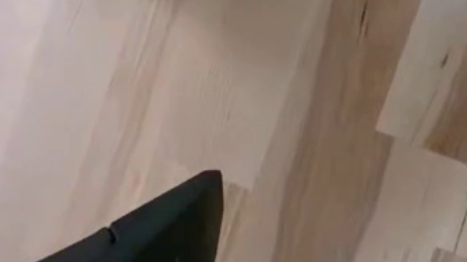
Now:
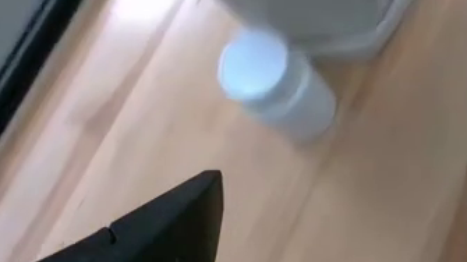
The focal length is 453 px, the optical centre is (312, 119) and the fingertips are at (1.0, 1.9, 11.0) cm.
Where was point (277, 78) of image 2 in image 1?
out of view
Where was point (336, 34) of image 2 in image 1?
out of view
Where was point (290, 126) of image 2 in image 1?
out of view
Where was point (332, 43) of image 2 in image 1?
out of view
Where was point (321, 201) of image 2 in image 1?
[182, 38]
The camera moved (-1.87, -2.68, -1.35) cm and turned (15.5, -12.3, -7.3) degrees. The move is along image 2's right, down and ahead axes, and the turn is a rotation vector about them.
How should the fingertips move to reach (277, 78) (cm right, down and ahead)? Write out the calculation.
Match in image 1: out of view, so can't triangulate
Estimated depth ≈ 20.1 cm
Right of the camera = (x - centre x) × depth / focal length = (277 - 312) × 20.1 / 453 = -1.6 cm
Down from the camera = (y - centre y) × depth / focal length = (78 - 119) × 20.1 / 453 = -1.8 cm
From the fingertips = (right, down, depth) - fingertips = (-1.6, -1.8, 20.1) - (1.0, 1.9, 11.0) = (-2.6, -3.7, 9.1) cm
Between the fingers? no
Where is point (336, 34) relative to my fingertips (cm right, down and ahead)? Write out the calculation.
Match in image 1: out of view, so can't triangulate
Estimated depth ≈ 24.0 cm
Right of the camera = (x - centre x) × depth / focal length = (336 - 312) × 24.0 / 453 = 1.3 cm
Down from the camera = (y - centre y) × depth / focal length = (34 - 119) × 24.0 / 453 = -4.5 cm
From the fingertips = (right, down, depth) - fingertips = (1.3, -4.5, 24.0) - (1.0, 1.9, 11.0) = (0.3, -6.4, 13.0) cm
Between the fingers? no
